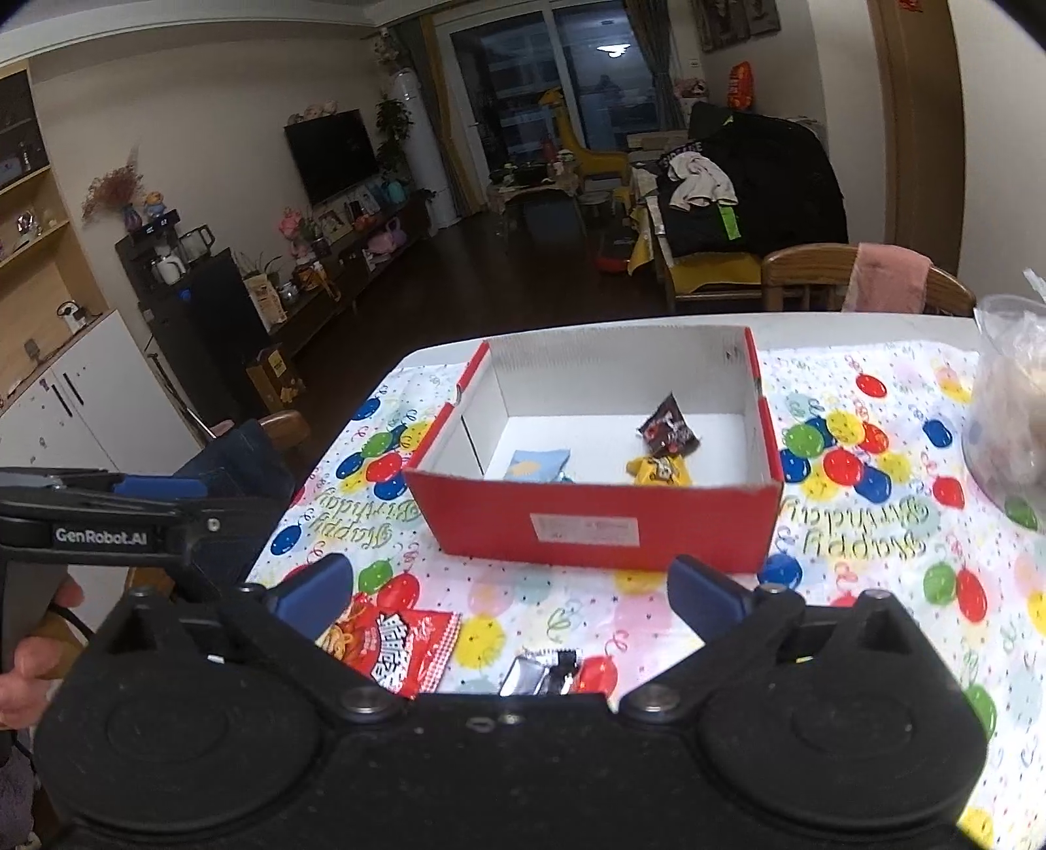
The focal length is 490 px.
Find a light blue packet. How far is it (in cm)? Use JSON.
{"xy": [538, 463], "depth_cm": 50.5}
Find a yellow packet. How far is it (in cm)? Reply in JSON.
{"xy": [659, 470], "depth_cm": 42.6}
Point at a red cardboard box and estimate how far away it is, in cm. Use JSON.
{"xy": [588, 516], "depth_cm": 34.4}
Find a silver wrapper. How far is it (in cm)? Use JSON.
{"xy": [542, 673], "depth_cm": 31.5}
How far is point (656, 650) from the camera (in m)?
0.32
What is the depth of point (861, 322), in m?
0.56
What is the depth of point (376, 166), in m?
3.81
